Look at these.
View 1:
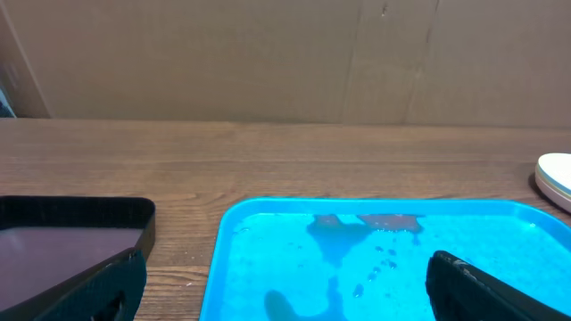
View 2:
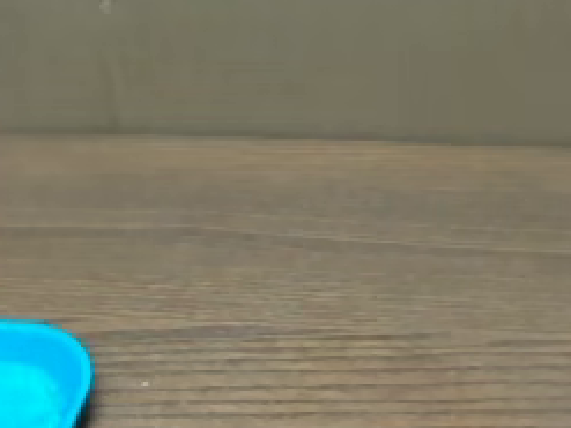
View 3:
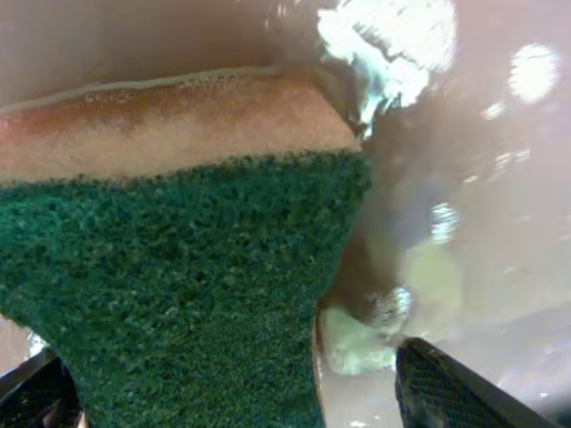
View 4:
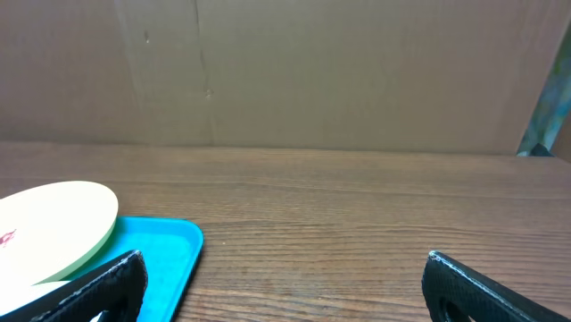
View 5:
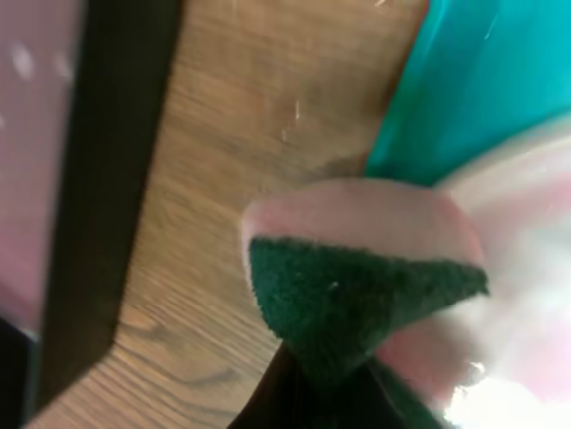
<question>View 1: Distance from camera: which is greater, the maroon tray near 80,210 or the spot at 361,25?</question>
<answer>the spot at 361,25</answer>
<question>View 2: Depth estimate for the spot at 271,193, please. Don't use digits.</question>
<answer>fifty-five centimetres</answer>
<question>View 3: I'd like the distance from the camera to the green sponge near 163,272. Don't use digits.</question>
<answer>six centimetres</answer>
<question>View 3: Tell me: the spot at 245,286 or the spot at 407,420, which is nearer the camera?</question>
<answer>the spot at 245,286</answer>
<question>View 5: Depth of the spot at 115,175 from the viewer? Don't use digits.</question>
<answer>fourteen centimetres</answer>
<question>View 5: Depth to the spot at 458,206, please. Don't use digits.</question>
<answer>ten centimetres</answer>
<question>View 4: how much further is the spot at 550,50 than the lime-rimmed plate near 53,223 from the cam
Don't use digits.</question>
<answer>thirteen centimetres</answer>
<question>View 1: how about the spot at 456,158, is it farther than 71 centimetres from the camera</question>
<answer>no</answer>
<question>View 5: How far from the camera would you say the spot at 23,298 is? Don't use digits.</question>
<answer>twenty-one centimetres</answer>
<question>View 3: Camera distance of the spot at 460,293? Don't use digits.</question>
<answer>ten centimetres</answer>
